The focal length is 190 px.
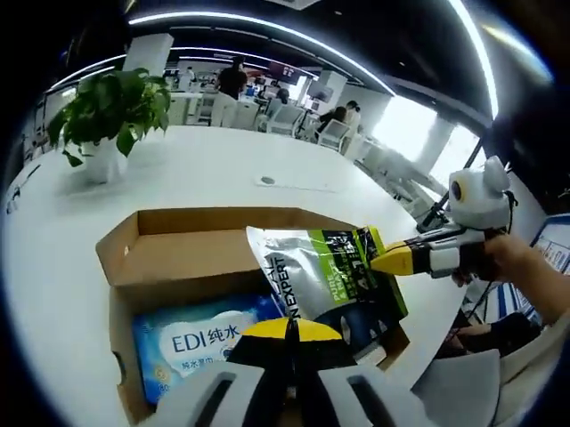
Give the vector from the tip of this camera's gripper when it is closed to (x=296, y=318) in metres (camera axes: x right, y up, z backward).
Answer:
(0.004, -0.011, 0.001)

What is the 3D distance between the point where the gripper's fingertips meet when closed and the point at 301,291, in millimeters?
17

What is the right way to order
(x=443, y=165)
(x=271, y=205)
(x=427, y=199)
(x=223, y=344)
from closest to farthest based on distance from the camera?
(x=223, y=344) → (x=271, y=205) → (x=427, y=199) → (x=443, y=165)

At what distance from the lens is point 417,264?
15.3 cm

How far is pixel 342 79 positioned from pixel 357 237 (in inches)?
252.82

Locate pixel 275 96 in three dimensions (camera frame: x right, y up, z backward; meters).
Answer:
(-0.274, 2.033, -2.263)

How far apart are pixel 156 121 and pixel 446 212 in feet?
4.050

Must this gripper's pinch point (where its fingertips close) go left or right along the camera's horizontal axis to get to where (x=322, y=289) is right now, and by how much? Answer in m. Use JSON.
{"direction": "right", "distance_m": 0.027}

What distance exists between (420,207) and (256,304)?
2.399 metres

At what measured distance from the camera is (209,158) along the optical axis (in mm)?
519

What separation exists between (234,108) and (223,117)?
0.205 metres

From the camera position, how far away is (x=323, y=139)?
8.883 feet

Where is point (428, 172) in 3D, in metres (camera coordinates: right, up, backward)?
(3.084, 1.381, -3.324)

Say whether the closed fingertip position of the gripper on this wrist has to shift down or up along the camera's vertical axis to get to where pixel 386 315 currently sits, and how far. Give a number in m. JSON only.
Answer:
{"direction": "down", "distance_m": 0.037}

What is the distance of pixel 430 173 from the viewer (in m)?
3.283

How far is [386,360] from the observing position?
0.163m

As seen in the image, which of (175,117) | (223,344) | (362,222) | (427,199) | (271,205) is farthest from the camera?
(175,117)

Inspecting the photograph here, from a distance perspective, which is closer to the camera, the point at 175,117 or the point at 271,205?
the point at 271,205

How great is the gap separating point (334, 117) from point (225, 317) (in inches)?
121.00

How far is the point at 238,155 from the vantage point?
0.601 m

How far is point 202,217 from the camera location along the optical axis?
10.95 inches

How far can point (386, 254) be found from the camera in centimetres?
17.7

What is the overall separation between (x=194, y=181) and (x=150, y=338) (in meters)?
0.377

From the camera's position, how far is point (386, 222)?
609 mm

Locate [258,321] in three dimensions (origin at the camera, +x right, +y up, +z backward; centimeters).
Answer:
(-3.9, -9.9, -19.0)

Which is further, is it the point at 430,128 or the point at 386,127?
the point at 386,127

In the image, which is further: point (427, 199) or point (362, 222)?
point (427, 199)
